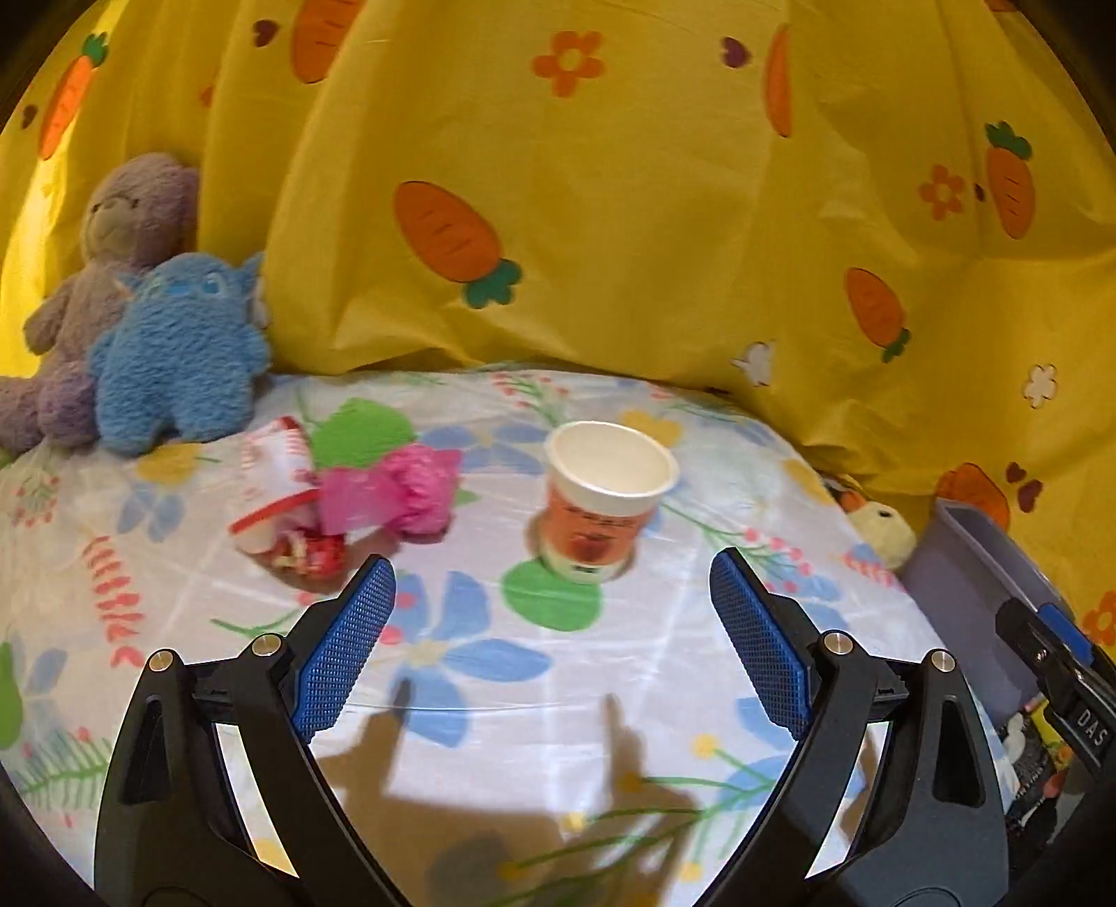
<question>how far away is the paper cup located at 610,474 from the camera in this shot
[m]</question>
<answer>0.221 m.</answer>
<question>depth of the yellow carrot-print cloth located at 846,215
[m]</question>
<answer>0.386 m.</answer>
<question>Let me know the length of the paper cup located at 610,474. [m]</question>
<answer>0.096 m.</answer>
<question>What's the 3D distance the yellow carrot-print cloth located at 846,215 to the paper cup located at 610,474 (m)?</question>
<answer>0.491 m.</answer>
